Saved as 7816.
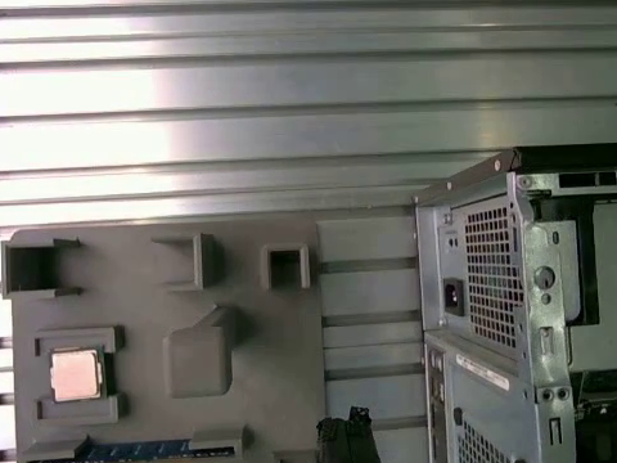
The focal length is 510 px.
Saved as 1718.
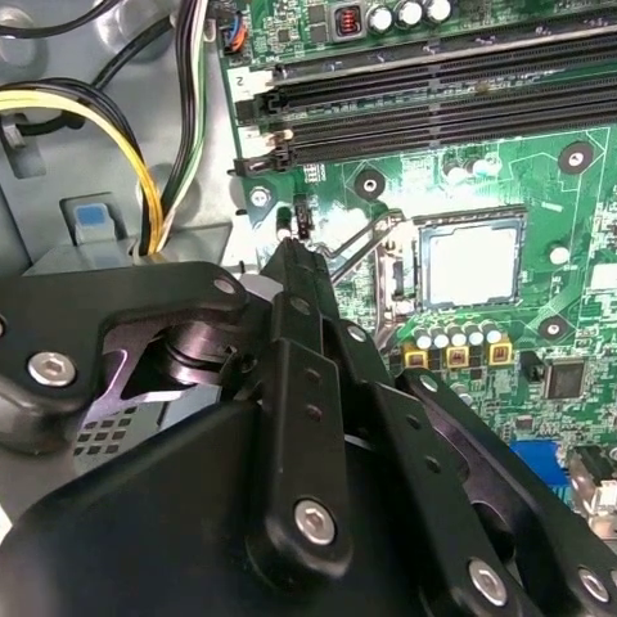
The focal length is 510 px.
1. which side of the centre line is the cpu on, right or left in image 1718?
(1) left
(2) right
(2) right
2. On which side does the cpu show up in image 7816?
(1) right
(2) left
(2) left
